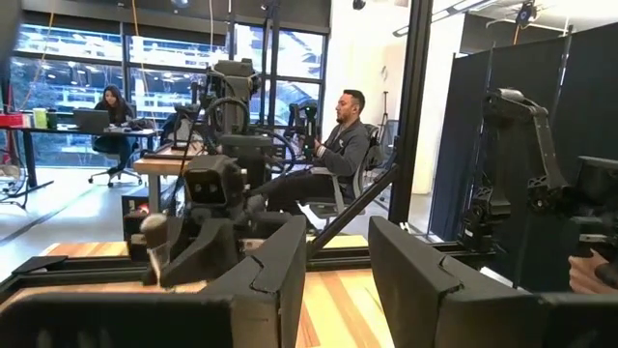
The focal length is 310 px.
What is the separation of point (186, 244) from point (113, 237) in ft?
9.290

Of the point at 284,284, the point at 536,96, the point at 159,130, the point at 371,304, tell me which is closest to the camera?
the point at 284,284

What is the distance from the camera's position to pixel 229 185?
1.063 ft

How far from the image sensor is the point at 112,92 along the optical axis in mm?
3694

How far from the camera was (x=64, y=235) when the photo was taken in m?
2.600

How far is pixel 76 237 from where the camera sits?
2.575 metres

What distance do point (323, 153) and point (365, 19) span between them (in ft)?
9.133

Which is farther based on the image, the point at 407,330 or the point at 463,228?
the point at 463,228

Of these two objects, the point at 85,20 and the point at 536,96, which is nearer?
the point at 536,96

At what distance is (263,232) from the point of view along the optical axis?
30.7 centimetres

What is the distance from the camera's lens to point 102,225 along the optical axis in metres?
2.851

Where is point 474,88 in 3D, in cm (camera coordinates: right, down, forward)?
(138.6, -75.1, 263.3)

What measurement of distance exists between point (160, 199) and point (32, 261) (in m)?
1.353

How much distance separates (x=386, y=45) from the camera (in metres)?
4.121

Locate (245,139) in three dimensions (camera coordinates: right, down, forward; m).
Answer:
(-0.082, -0.047, 0.392)

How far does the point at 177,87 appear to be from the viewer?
4.055 metres

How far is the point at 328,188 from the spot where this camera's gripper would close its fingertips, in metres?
2.159

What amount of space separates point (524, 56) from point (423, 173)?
1.899 meters

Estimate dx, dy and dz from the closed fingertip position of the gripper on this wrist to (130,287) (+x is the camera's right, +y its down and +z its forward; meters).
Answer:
(-0.339, 0.183, 0.457)

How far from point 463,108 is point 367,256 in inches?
98.21

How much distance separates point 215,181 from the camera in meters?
0.312

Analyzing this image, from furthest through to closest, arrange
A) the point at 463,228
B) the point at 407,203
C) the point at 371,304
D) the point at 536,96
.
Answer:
the point at 536,96, the point at 463,228, the point at 407,203, the point at 371,304

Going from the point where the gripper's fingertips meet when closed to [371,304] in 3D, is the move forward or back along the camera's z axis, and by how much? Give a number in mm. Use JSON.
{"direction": "forward", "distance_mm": 459}

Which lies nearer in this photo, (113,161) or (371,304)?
(371,304)

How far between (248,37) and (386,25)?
182.0 centimetres

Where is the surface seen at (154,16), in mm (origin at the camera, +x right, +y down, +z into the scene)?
(-1967, -2005, 3878)

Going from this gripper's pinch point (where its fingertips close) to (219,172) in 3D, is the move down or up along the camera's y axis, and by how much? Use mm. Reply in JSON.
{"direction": "up", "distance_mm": 24}
